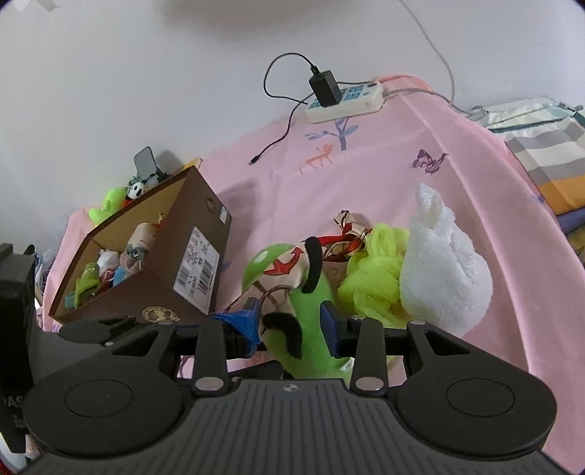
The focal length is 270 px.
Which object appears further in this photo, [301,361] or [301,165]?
[301,165]

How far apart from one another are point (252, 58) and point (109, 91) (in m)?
0.40

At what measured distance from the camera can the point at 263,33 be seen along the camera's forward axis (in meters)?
0.47

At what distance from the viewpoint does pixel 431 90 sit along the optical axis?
45.8 cm

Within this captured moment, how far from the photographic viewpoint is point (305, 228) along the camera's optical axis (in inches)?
12.92

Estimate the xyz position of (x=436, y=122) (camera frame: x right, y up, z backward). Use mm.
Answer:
(219, 176, -349)

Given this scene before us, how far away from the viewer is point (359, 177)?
348 mm

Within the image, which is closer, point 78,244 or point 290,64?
point 290,64

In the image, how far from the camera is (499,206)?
218mm

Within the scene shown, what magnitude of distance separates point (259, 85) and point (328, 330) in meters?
0.60

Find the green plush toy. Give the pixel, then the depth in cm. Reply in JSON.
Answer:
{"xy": [311, 329], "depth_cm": 16.9}

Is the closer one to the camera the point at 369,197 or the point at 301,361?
the point at 301,361

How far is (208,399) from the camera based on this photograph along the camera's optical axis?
0.163 feet

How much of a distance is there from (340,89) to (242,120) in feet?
0.82

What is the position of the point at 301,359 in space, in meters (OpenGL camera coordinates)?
(0.005, -0.078, -0.162)

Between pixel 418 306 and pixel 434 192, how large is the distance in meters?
0.08

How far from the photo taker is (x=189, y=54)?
48.8 centimetres

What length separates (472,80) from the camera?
0.50 metres
